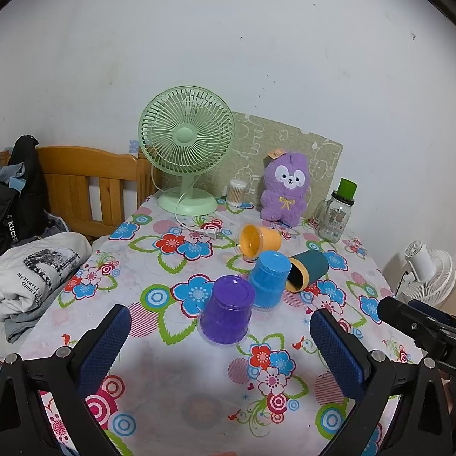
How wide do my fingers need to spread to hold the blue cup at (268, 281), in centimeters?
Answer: 5.7
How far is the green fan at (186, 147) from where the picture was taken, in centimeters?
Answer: 43.0
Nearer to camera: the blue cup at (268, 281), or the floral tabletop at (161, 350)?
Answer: floral tabletop
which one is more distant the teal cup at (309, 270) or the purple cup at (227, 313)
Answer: teal cup
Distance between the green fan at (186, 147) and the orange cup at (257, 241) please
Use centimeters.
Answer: 25.2
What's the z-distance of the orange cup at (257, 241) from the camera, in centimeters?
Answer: 43.1
